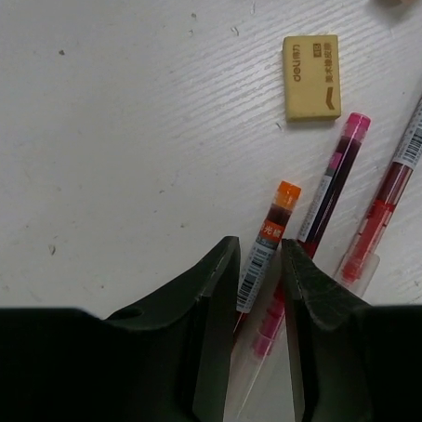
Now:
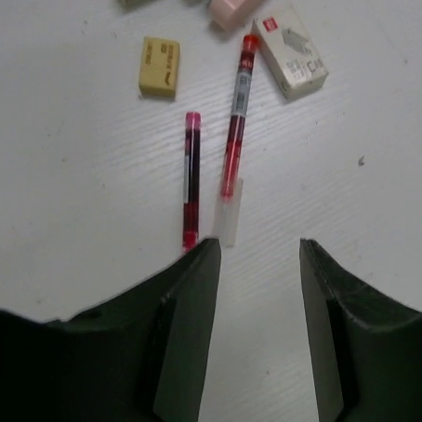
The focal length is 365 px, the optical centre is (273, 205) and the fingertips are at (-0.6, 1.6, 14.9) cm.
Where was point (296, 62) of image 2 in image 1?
out of view
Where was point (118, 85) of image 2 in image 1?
[250, 110]
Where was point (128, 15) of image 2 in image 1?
out of view
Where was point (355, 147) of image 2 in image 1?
out of view
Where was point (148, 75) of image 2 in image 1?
[300, 99]
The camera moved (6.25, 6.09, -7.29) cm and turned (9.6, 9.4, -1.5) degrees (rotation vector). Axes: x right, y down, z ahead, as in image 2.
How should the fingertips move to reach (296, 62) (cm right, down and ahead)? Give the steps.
Same point in image 1: out of view, so can't triangulate
Estimated depth ≈ 23.9 cm
Right of the camera = (x - centre x) * depth / focal length = (296 - 273) * 23.9 / 365 = 1.5 cm
Down from the camera = (y - centre y) * depth / focal length = (62 - 205) * 23.9 / 365 = -9.4 cm
Offset = (right, down, depth) - fingertips = (1.5, -9.4, 23.9) - (-0.6, 1.6, 14.9) = (2.1, -11.0, 9.0) cm
Between the fingers? no
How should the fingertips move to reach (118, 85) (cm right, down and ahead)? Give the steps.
Same point in image 1: (250, 110)
Lens distortion: small
Corrected for the turn = (250, 110) rotated by (-9.6, -9.4, 1.5) degrees = (192, 170)
Parallax in y = 170 - 85 = 85 px
Pixels from centre = 170 - 205 = -35 px
Depth = (focal length * move down - pixels from centre * move ahead) / parallax = (365 * 6.09 - (-35) * (-7.29)) / 85 = (2222.85 - 255.15) / 85 = 1967.7 / 85 = 23.1 cm
Right of the camera = (x - centre x) * depth / focal length = (118 - 273) * 23.1 / 365 = -9.8 cm
Down from the camera = (y - centre y) * depth / focal length = (85 - 205) * 23.1 / 365 = -7.6 cm
Offset = (right, down, depth) - fingertips = (-9.8, -7.6, 23.1) - (-0.6, 1.6, 14.9) = (-9.2, -9.2, 8.2) cm
Between the fingers? no
